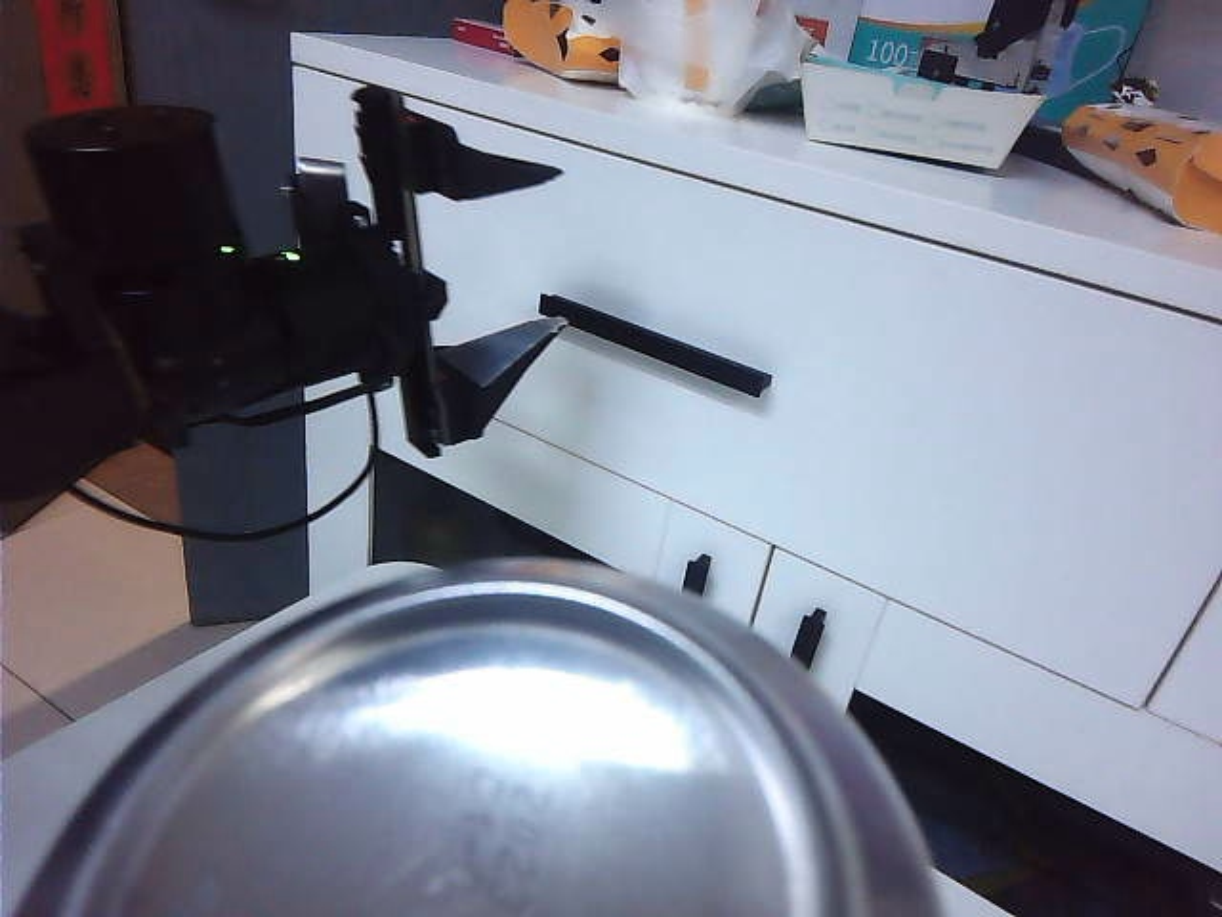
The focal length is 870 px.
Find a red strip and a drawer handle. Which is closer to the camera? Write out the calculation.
Red strip: at (79, 46), depth ≈ 154.8 cm
Drawer handle: at (715, 367), depth ≈ 46.8 cm
Depths: 46.8 < 154.8
Closer: drawer handle
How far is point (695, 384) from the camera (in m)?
0.49
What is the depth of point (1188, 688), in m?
0.41
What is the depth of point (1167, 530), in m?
0.39
